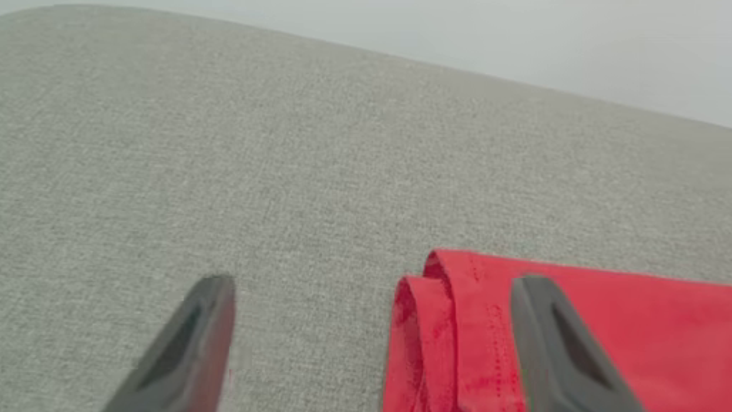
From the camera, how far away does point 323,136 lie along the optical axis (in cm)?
33.5

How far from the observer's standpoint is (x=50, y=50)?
0.385 metres

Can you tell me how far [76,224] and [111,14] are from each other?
0.761 feet

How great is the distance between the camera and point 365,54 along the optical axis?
1.459 ft

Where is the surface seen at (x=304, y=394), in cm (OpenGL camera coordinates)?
(-2.0, -5.8, -21.2)

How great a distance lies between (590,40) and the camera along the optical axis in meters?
0.599

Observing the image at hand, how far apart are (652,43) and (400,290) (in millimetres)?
461

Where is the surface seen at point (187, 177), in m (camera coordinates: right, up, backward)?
(-0.076, 0.012, -0.292)

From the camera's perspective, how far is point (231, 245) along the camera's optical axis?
260mm

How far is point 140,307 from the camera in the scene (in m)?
0.231

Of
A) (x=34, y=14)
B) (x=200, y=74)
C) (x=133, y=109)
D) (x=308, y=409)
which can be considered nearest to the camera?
(x=308, y=409)

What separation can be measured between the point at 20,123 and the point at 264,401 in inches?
7.63

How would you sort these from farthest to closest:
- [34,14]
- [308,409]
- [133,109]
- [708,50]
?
1. [708,50]
2. [34,14]
3. [133,109]
4. [308,409]

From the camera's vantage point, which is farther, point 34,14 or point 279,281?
point 34,14

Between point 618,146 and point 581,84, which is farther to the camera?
point 581,84

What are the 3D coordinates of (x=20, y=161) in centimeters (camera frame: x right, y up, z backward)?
(-14.6, 1.9, -29.0)

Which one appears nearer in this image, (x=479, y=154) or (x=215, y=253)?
(x=215, y=253)

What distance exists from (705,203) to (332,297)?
20.2cm

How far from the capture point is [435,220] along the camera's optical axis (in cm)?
28.9

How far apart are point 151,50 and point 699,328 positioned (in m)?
0.316

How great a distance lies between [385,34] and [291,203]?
363 millimetres

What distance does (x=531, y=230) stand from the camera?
29.4 cm

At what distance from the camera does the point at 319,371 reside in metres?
0.219
